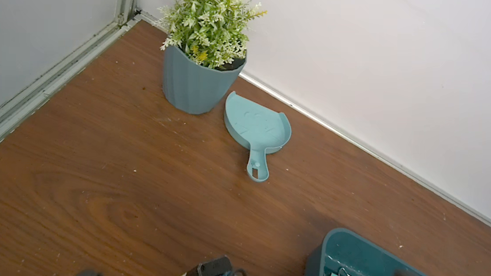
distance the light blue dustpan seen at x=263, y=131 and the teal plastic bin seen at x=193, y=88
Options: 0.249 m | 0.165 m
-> 0.165 m
